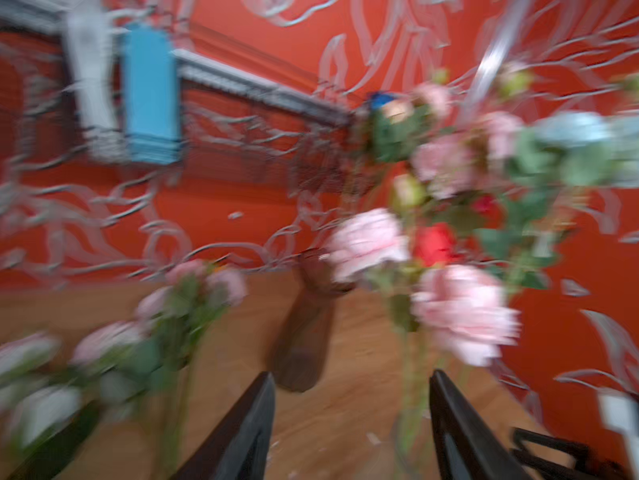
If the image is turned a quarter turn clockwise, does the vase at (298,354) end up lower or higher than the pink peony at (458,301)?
higher
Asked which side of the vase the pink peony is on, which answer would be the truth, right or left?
right
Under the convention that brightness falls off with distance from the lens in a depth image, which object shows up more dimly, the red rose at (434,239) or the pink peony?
the red rose
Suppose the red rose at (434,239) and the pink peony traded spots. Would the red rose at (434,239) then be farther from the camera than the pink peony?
no
